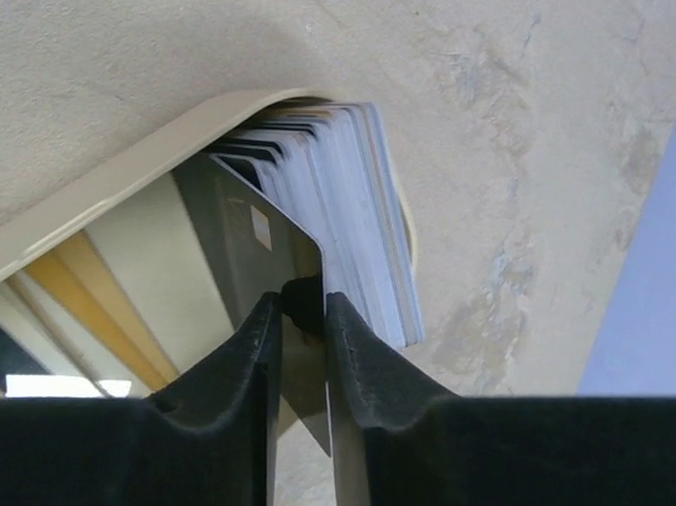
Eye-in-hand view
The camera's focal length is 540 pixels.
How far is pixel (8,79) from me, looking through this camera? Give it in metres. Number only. 0.141
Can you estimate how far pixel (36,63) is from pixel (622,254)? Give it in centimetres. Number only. 39.9
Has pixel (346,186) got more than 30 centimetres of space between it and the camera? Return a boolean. false
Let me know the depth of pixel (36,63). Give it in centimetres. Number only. 14.4
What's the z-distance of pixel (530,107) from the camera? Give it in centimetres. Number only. 29.3
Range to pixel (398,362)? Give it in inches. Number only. 3.7
